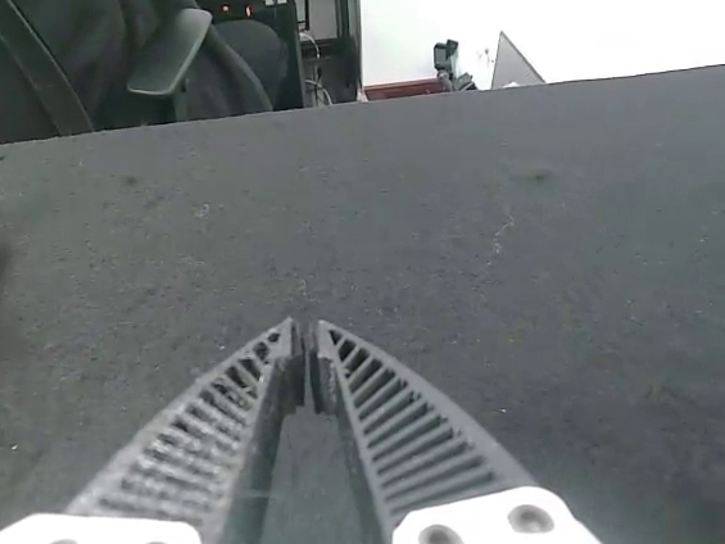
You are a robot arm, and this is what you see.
Could you check which is nearer to the camera, the spot at (665, 348) or the spot at (309, 253)? Tell me briefly. The spot at (665, 348), by the look of it.
Tell me whether the spot at (375, 389) is closer to the camera than the spot at (60, 330). Yes
Does the spot at (320, 279) fall at a range of less than 20 inches from the camera? Yes
Which has more distance from the camera: the spot at (158, 139) or the spot at (463, 3)? Answer in a sentence. The spot at (463, 3) is further away.
